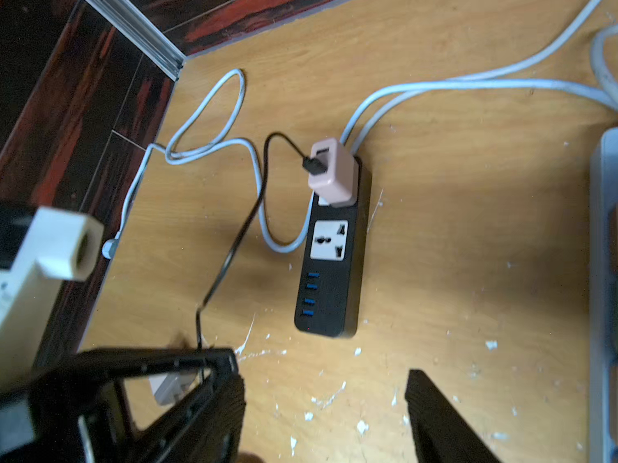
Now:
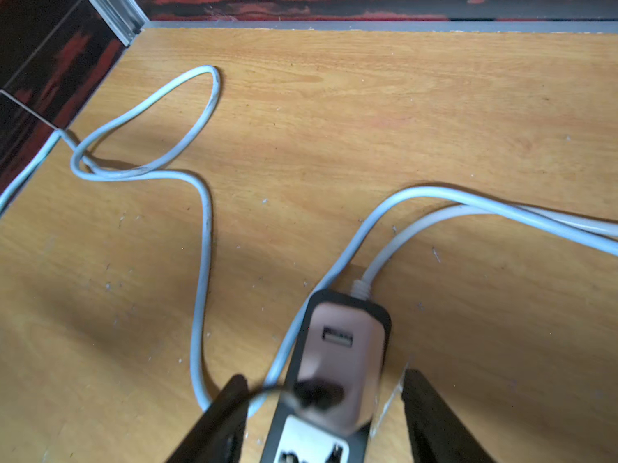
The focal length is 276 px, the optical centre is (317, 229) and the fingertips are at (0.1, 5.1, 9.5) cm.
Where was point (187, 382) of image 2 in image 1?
[263, 242]
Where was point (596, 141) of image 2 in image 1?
[486, 23]
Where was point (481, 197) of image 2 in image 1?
[414, 83]
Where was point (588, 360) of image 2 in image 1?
[482, 150]
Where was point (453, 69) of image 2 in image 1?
[394, 11]
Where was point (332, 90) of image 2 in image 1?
[316, 55]
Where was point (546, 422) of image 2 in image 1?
[459, 190]
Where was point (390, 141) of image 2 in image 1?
[357, 73]
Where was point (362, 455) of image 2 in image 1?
[355, 227]
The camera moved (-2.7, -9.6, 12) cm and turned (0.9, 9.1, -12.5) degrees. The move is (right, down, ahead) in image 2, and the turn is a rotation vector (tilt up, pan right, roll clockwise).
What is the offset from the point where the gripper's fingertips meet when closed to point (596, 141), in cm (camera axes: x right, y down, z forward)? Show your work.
Same point in image 1: (486, 23)
Lens distortion: small
Corrected for the turn = (486, 23) rotated by (-0.9, -9.1, 12.5) degrees = (464, 80)
Disparity in x = 464 - 596 = -132 px
Pixels from centre = 464 - 317 = 147 px
Depth = (focal length * move right - pixels from centre * move ahead) / disparity = (276 * (-2.7) - 147 * 12) / (-132) = (-745.2 - 1764) / (-132) = -2509.2 / (-132) = 19.0 cm
Right of the camera ≈ 19.2 cm
Down from the camera ≈ -5.7 cm
From the fingertips = (right, down, depth) - fingertips = (19.2, -5.7, 19.0) - (0.1, 5.1, 9.5) = (19.1, -10.8, 9.5) cm
Would the fingertips close on that exact spot? no
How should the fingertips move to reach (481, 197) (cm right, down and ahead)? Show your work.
Same point in image 1: (414, 83)
Lens distortion: small
Corrected for the turn = (414, 83) rotated by (-0.9, -9.1, 12.5) degrees = (393, 114)
Disparity in x = 393 - 481 = -88 px
Pixels from centre = 393 - 317 = 76 px
Depth = (focal length * move right - pixels from centre * move ahead) / disparity = (276 * (-2.7) - 76 * 12) / (-88) = (-745.2 - 912) / (-88) = -1657.2 / (-88) = 18.8 cm
Right of the camera = (x - centre x) * depth / focal length = (481 - 317) * 18.8 / 276 = 11.2 cm
Down from the camera = (y - centre y) * depth / focal length = (197 - 229) * 18.8 / 276 = -2.2 cm
From the fingertips = (right, down, depth) - fingertips = (11.2, -2.2, 18.8) - (0.1, 5.1, 9.5) = (11.1, -7.3, 9.3) cm
Would the fingertips close on that exact spot? no
